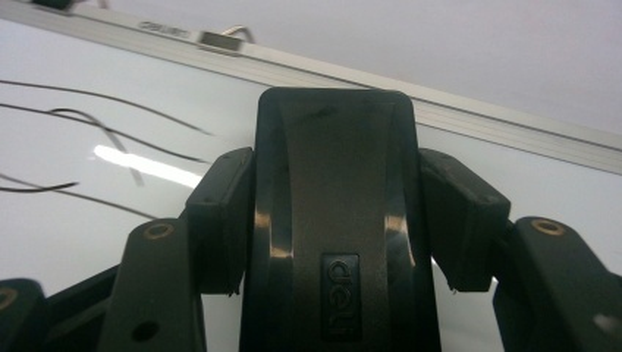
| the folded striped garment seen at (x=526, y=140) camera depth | not in this picture |
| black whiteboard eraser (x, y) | (x=333, y=220) |
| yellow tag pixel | no yellow tag visible |
